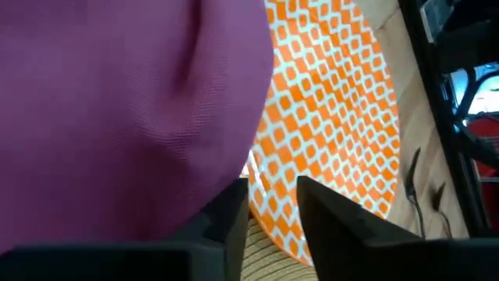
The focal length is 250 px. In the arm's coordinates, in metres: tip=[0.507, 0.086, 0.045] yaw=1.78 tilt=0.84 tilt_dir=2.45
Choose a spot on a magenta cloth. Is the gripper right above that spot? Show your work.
Magenta cloth: at (104, 122)
Where the gripper would land: (225, 185)
Error right in the image ≈ -0.062 m
Error up in the image ≈ 0.024 m
Image right, in the arm's axes = (cos(yaw), sin(yaw)) = (cos(1.78), sin(1.78)) = (-0.208, 0.978)
Image up, in the arm's axes = (-sin(yaw), cos(yaw)) = (-0.978, -0.208)
Move = error right * image right + error up * image up = -0.062 * (-0.208, 0.978) + 0.024 * (-0.978, -0.208) = (-0.011, -0.066) m
Target = tip + move = (0.507, 0.086) + (-0.011, -0.066) = (0.496, 0.020) m
Length of the move = sqrt((-0.011)^2 + (-0.066)^2) = 0.067 m
Lined up (within 0.02 m)? 0.067 >= 0.02, so no
